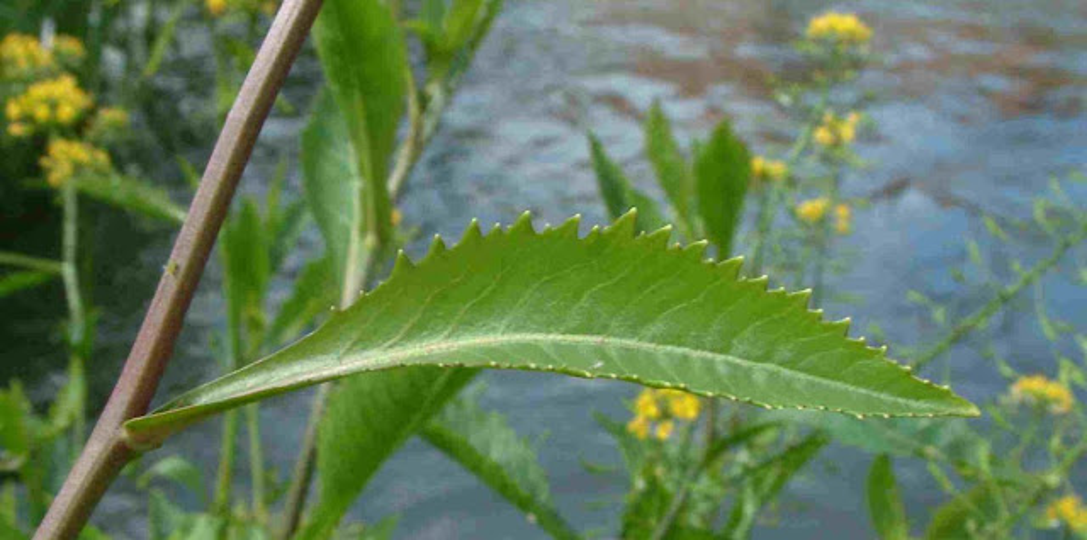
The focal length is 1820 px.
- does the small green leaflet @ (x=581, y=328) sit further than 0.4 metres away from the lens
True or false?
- false
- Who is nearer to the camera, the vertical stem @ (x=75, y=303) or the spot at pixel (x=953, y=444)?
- the spot at pixel (x=953, y=444)
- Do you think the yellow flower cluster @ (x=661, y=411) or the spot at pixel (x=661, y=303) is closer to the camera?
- the spot at pixel (x=661, y=303)
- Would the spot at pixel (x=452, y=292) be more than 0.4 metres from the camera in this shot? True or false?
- false
